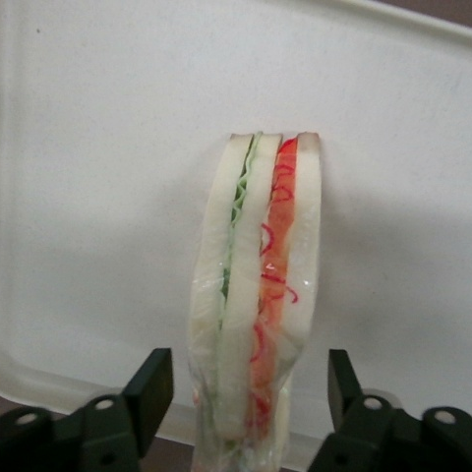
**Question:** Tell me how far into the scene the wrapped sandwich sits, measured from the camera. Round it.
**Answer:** 14 cm

